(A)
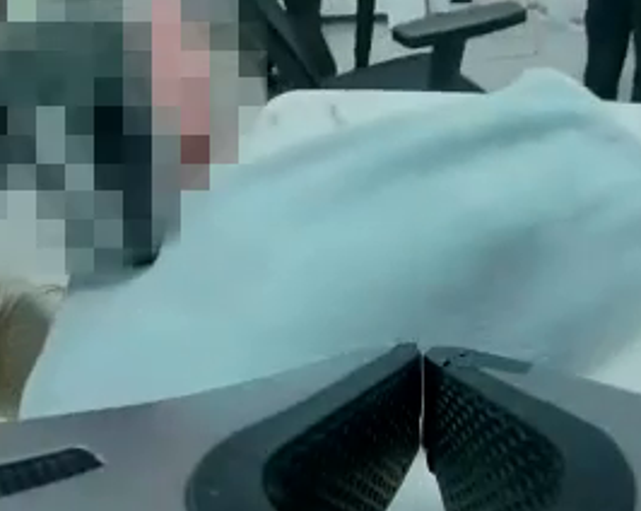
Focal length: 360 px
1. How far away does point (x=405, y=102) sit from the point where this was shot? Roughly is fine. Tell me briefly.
284 mm or so.
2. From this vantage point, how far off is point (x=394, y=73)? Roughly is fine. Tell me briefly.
961 mm.
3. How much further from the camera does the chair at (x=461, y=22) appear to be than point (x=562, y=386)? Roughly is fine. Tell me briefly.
394 mm more distance.
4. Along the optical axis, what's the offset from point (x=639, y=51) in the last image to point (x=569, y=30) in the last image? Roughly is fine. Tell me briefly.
862 mm farther.
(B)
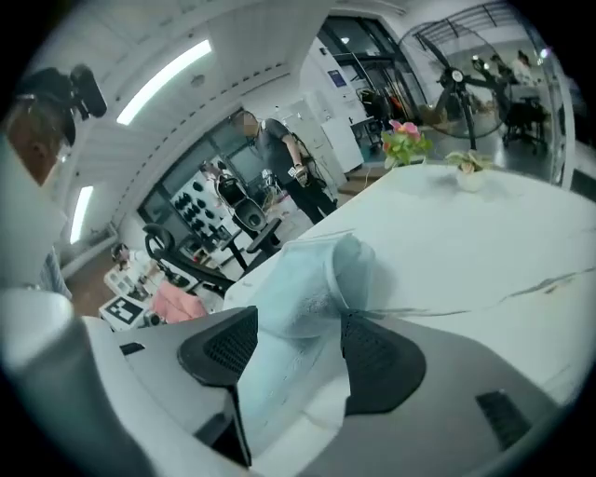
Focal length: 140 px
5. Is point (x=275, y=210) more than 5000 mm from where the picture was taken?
no
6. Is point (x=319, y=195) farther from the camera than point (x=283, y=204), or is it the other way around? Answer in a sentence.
Point (x=283, y=204) is more distant.
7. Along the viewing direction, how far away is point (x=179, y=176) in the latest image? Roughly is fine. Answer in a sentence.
It's 2446 mm away.
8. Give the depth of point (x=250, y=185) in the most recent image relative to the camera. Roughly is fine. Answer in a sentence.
It's roughly 2916 mm from the lens.
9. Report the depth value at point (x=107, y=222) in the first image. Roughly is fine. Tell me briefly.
About 186 mm.
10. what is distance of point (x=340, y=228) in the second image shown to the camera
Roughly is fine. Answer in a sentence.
I'd estimate 315 mm.
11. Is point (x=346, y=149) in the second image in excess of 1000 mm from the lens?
yes
